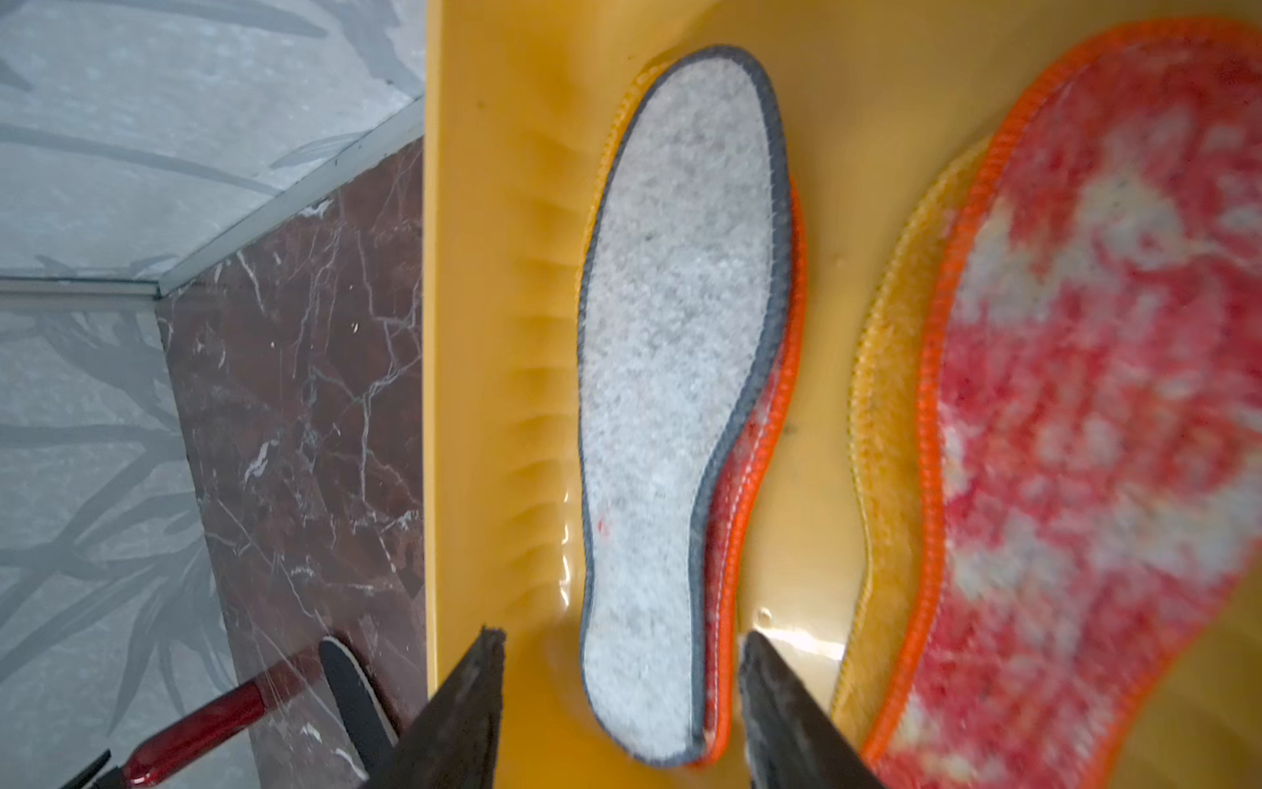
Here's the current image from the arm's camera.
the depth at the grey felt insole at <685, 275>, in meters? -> About 0.150 meters.
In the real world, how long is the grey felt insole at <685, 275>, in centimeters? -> About 25.7 centimeters.
